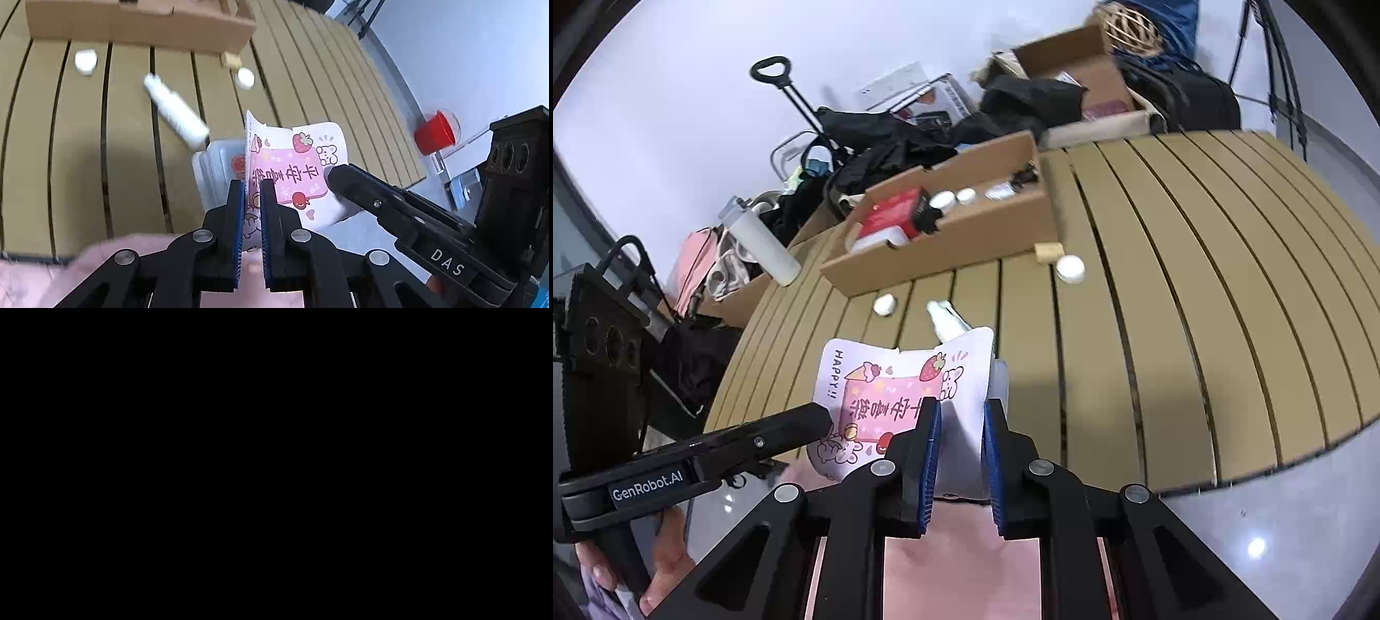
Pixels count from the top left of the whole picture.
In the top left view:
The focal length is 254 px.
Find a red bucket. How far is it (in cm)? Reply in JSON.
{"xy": [434, 134], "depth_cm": 163.9}
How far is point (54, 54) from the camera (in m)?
0.228
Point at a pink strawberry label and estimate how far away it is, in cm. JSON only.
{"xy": [291, 173], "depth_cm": 16.5}
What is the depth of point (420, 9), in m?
1.796
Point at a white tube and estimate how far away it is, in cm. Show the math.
Position in the image: (175, 111)
Edge pixels: (165, 121), (185, 102)
Size in pixels = sqrt((185 - 165)**2 + (121 - 102)**2) = 28 px
True size ~ 2.9 cm
Depth = focal length * true size / size in pixels = 254 * 2.9 / 28 = 26.3 cm
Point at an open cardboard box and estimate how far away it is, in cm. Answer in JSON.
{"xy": [138, 24], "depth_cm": 26.7}
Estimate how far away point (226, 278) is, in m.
0.067
